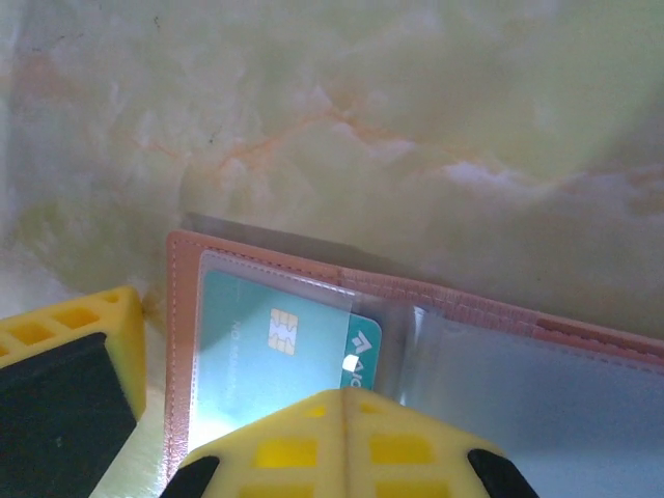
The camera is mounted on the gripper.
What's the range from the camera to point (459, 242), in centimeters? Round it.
Around 9 centimeters.
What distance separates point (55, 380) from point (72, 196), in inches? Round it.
Around 4 inches.
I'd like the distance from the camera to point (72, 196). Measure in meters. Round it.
Around 0.15 meters.
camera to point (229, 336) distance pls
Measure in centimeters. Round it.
Around 12 centimeters.
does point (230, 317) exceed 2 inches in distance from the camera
Yes.
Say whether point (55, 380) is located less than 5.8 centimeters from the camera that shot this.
No.
